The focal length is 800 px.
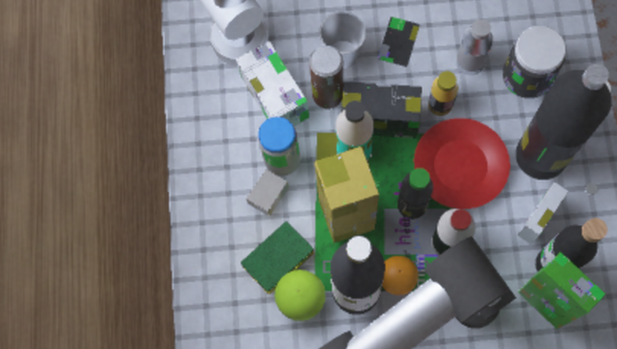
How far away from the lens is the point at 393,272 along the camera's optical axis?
122.5 cm

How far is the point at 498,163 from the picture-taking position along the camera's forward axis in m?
1.319

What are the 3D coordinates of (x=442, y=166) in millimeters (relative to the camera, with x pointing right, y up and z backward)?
(224, 13, -1330)

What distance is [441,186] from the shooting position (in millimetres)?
1315

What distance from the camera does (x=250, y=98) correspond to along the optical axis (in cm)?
138.9

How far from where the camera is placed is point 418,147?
133.0 cm

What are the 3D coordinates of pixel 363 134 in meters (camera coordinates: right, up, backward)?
(0.084, 0.060, -1.214)

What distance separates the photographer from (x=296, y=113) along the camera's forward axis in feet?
4.345

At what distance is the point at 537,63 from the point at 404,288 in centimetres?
41.5

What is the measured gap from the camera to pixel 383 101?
4.248 feet

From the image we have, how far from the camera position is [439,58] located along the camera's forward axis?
139.7 centimetres

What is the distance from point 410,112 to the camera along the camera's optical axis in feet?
4.222

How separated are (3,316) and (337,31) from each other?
0.766 metres

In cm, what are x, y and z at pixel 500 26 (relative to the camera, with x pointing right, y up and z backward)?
(33.8, 25.9, -141.1)
